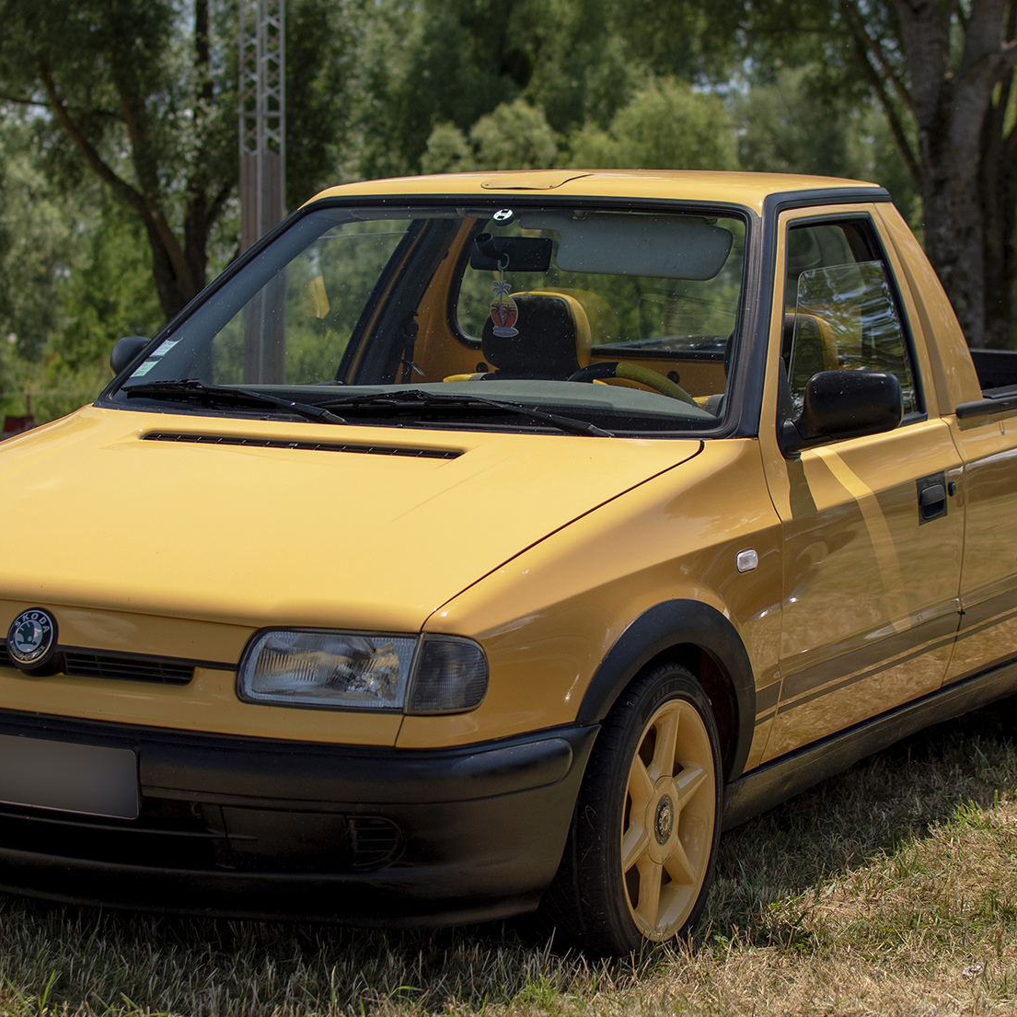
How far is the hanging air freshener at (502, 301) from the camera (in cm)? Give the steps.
Edge pixels: (504, 255), (504, 337)
Actual size: about 21.9 cm
Size in the image = 337 - 255 = 82 px
Focal length: about 1610 px
Depth = focal length * actual size / size in the image = 1610 * 21.9 / 82 = 430.0 cm
